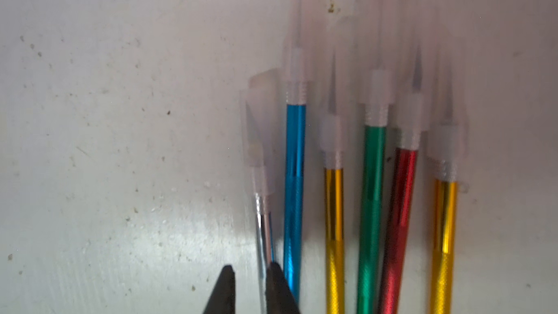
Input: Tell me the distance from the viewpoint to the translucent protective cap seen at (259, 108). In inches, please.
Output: About 4.6 inches
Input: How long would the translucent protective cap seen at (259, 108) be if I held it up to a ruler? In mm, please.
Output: About 50 millimeters
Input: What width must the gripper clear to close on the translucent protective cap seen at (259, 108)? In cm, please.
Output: About 1.5 centimeters
